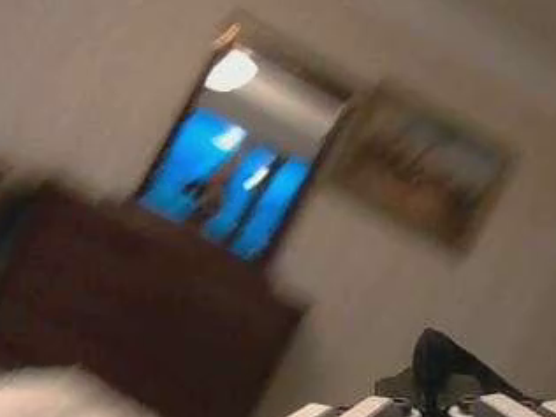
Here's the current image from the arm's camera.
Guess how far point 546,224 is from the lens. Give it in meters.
3.424 m
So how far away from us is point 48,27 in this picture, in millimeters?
3392 mm
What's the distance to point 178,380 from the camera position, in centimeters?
286.0 cm
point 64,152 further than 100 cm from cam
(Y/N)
Y
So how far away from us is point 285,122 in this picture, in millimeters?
3375 mm
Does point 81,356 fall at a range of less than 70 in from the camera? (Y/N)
N
